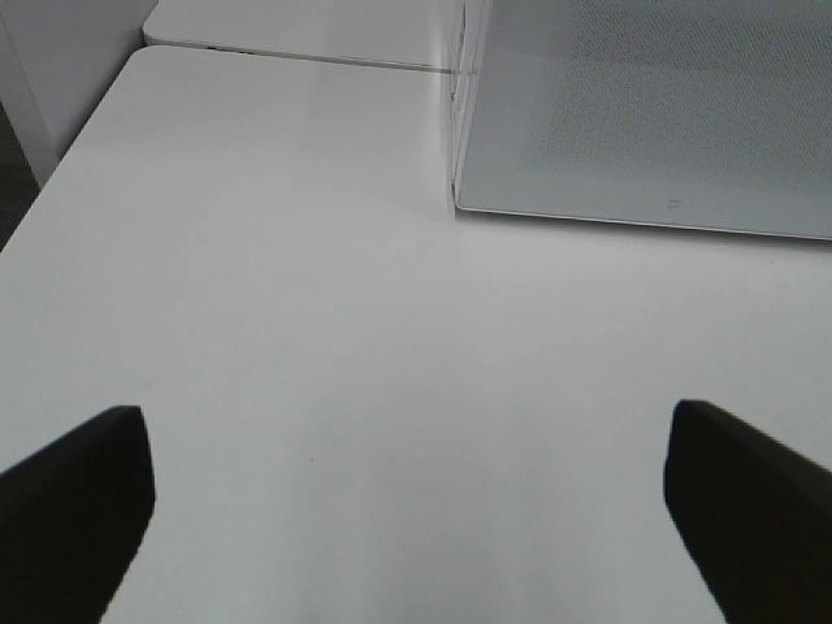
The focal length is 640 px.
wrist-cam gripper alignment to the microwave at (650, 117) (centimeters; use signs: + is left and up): (-16.4, 2.3)
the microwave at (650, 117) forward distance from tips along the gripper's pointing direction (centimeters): 34.2
